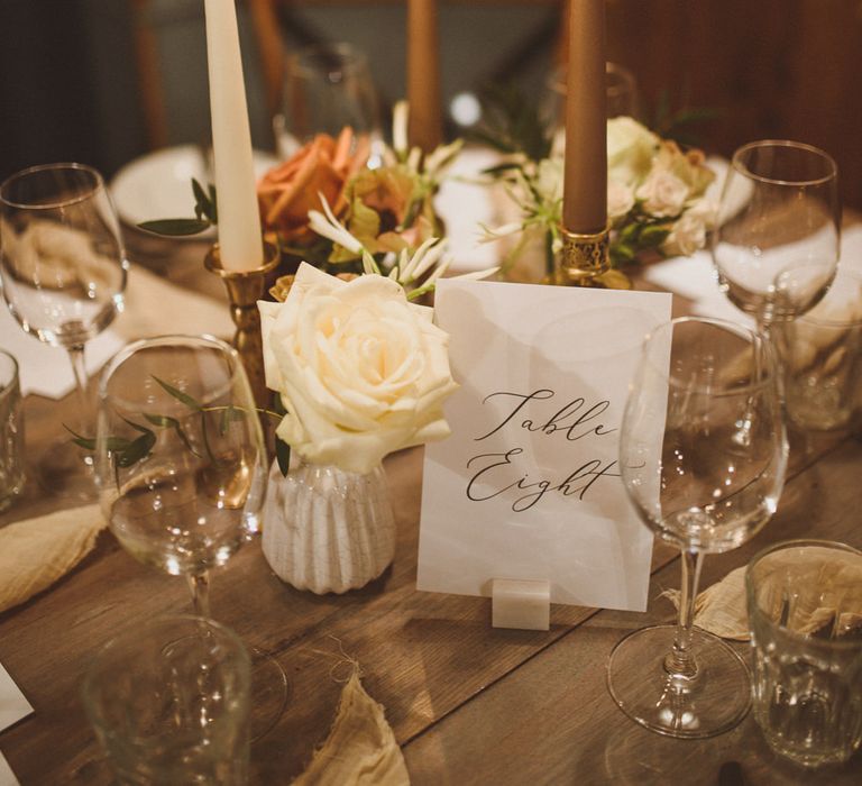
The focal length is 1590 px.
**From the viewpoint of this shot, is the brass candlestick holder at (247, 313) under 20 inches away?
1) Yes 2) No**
2

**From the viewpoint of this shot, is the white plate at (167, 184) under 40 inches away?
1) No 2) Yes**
1

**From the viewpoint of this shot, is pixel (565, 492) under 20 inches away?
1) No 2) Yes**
1

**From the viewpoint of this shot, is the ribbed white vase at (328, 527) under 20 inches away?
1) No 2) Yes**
1

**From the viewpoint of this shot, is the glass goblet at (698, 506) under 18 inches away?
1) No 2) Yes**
1

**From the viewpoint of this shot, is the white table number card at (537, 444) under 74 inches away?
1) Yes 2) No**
1

